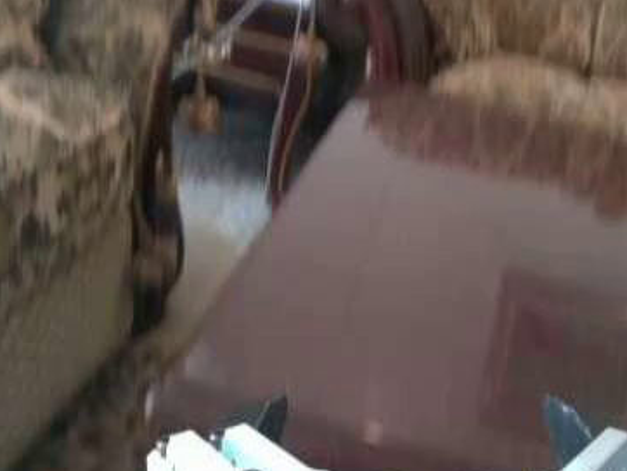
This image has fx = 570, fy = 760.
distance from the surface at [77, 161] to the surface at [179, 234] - 0.46 metres
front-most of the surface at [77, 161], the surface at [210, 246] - the surface at [77, 161]
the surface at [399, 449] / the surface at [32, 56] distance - 0.92 metres
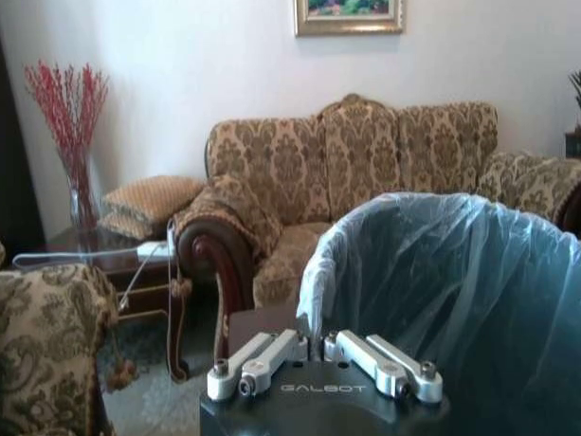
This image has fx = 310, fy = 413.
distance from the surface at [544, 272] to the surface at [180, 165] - 2.22 metres
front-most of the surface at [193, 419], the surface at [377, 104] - the surface at [193, 419]
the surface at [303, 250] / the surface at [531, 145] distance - 2.33 metres
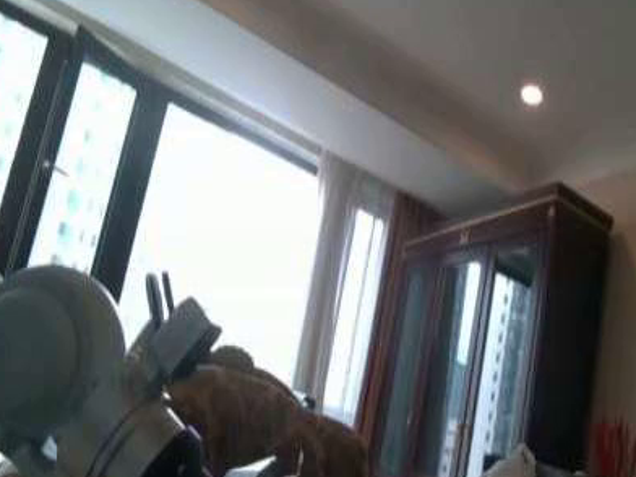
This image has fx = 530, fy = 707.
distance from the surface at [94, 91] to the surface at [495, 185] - 2.90 metres
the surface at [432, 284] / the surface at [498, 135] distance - 0.87 metres
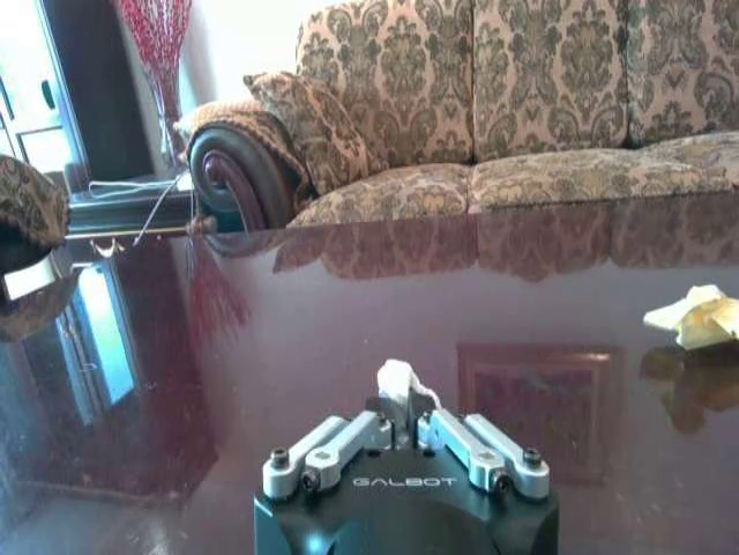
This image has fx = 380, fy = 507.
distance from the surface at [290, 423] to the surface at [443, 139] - 1.36 metres
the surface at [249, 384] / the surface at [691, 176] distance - 1.02 metres
